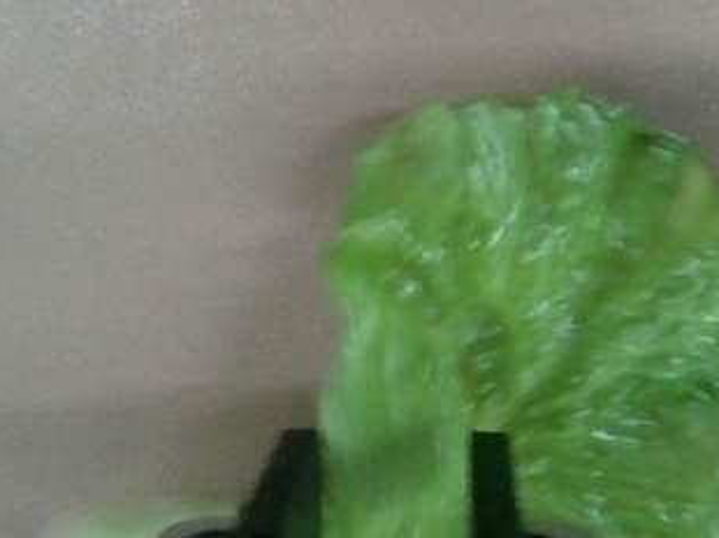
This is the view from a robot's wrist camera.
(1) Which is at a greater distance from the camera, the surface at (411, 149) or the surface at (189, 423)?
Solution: the surface at (189, 423)
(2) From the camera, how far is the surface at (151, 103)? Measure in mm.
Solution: roughly 191 mm
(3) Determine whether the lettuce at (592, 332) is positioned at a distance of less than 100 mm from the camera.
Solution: nope
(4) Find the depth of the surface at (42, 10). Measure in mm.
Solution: roughly 187 mm
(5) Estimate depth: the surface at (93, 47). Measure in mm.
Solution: roughly 188 mm
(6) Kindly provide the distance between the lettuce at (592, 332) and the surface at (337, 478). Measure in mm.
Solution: roughly 58 mm
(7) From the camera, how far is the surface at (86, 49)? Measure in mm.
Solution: roughly 188 mm
